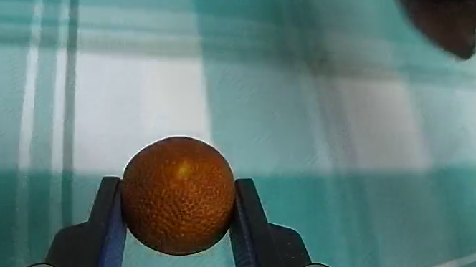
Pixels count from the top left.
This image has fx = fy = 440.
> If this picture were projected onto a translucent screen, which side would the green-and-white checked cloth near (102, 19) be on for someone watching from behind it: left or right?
right
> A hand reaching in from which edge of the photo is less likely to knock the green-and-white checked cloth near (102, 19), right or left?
right
